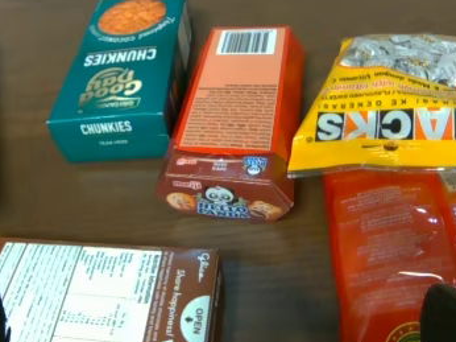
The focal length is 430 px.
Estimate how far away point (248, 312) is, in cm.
22.3
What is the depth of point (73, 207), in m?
0.283
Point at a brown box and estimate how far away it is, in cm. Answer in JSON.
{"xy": [226, 180], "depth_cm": 23.2}
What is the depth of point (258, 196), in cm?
23.7
